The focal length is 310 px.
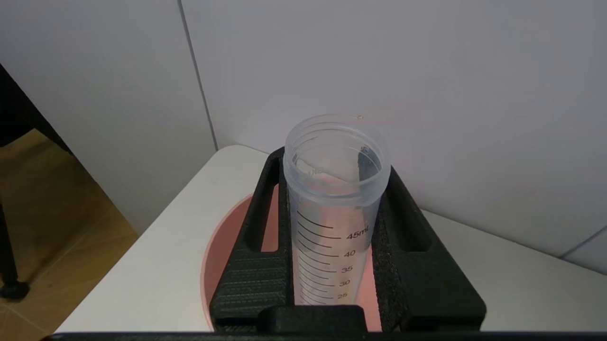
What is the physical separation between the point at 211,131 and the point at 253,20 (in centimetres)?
17.6

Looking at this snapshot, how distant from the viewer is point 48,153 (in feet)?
4.586

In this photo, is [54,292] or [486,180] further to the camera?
[54,292]

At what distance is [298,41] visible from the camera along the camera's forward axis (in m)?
0.250

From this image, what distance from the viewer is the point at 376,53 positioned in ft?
0.758

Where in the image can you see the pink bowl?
(222, 256)

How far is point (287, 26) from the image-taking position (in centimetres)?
24.4

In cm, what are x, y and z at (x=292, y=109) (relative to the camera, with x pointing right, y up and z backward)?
(-0.8, 5.9, -30.7)

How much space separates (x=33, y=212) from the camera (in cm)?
119.3

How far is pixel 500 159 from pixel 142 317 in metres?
0.331

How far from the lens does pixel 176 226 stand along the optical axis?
31.6cm

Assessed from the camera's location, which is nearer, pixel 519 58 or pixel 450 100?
pixel 519 58

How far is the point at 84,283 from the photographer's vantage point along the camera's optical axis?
1009 millimetres

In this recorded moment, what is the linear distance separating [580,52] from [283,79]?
8.29 inches

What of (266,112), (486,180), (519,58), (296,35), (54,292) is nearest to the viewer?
(519,58)

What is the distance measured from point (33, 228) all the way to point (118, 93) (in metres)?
1.110

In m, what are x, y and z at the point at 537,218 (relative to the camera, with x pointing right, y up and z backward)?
(0.220, -0.047, -0.281)

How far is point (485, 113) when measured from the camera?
0.230m
